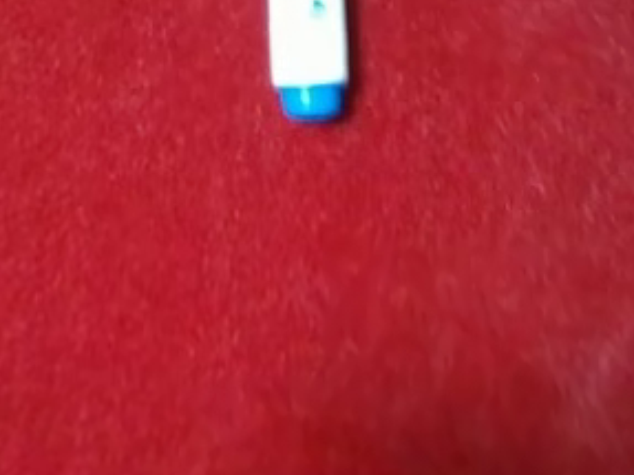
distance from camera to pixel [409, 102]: 30.6 cm
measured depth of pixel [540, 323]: 31.2 cm
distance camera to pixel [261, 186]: 30.7 cm
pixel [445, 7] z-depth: 30.5 cm
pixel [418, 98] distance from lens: 30.6 cm
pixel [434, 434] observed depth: 31.5 cm
